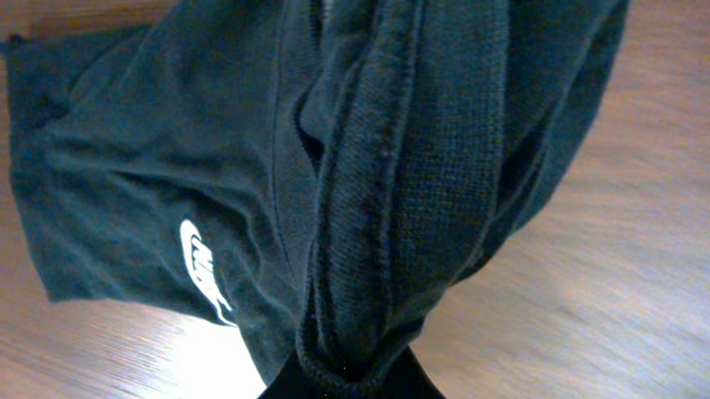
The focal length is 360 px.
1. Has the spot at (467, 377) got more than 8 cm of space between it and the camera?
yes
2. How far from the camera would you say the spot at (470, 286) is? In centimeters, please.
13.7
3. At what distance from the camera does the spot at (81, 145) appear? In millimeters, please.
189
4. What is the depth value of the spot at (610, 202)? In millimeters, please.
115
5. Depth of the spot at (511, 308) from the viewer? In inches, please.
5.2
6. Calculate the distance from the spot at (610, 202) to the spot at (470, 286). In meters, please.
0.055
